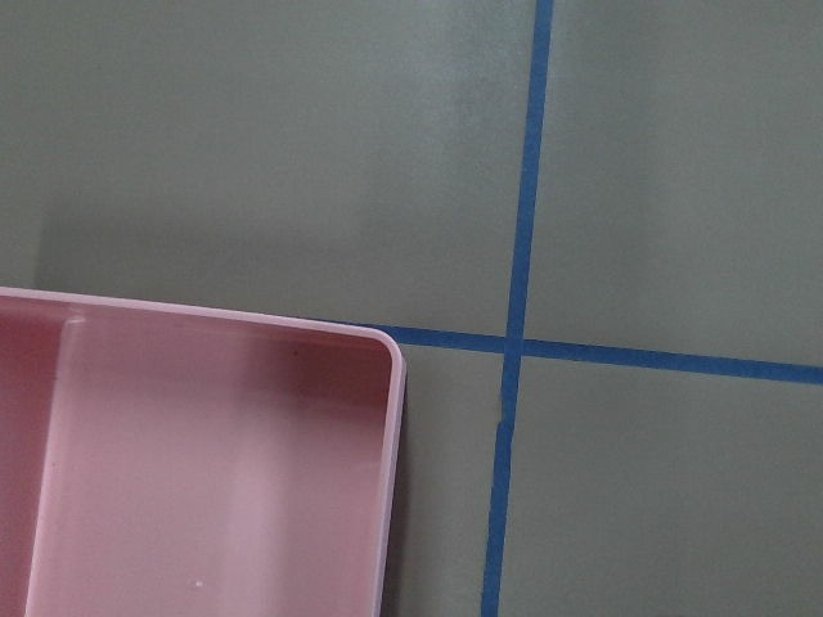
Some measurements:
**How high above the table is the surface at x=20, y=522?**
1.6 cm

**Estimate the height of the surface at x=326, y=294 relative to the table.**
0.0 cm

